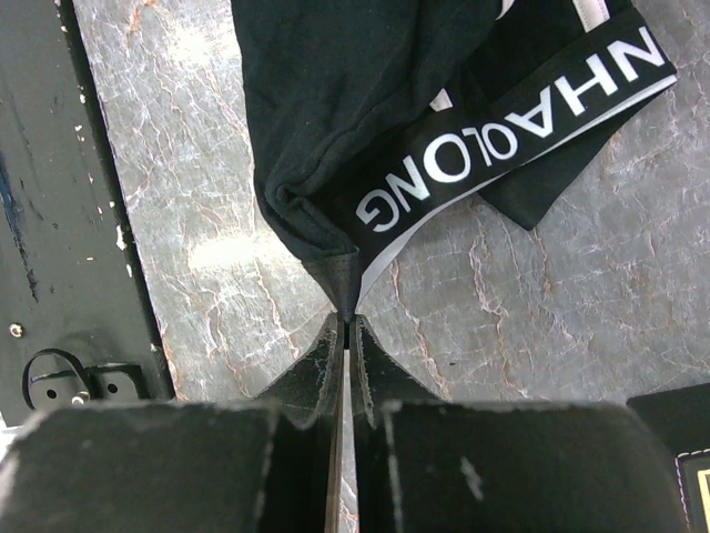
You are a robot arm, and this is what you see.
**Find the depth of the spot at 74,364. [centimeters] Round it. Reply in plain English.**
Estimated at 24 cm.

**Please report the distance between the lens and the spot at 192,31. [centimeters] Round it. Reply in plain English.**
20 cm.

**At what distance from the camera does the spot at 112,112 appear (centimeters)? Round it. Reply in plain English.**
Maybe 22 cm.

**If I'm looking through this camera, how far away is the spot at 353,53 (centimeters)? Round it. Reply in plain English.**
Around 15 cm.

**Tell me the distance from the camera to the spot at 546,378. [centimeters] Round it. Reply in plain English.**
It's 22 cm away.

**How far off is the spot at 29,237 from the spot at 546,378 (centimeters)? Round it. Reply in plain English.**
Close to 29 cm.

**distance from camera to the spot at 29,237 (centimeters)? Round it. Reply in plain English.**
24 cm, roughly.

